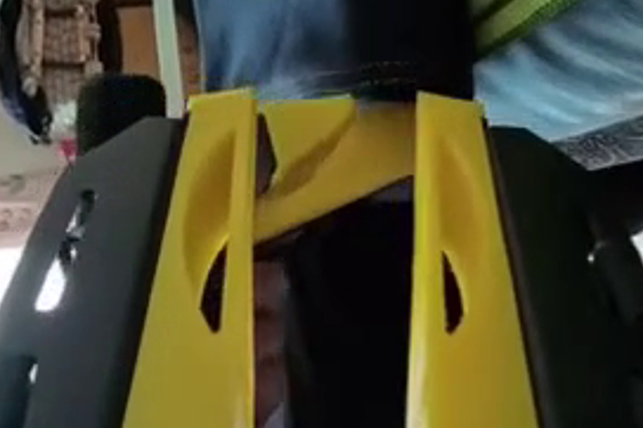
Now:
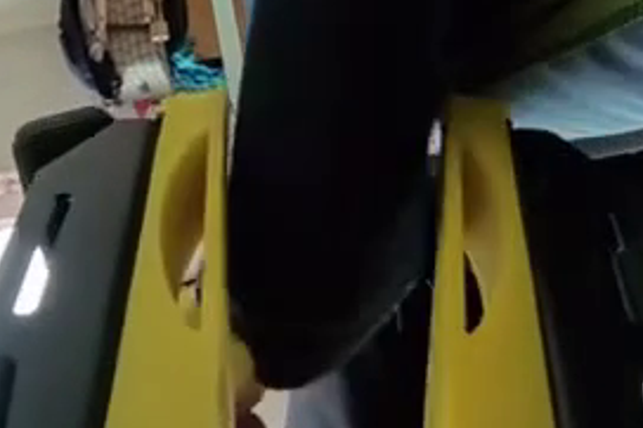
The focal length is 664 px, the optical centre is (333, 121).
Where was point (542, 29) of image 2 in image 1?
[490, 24]
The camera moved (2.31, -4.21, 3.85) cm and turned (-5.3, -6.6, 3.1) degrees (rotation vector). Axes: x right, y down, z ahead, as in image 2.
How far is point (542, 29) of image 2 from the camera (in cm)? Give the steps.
Same point in image 1: (490, 24)
Lens distortion: too large to triangulate
Depth ≈ 24.9 cm
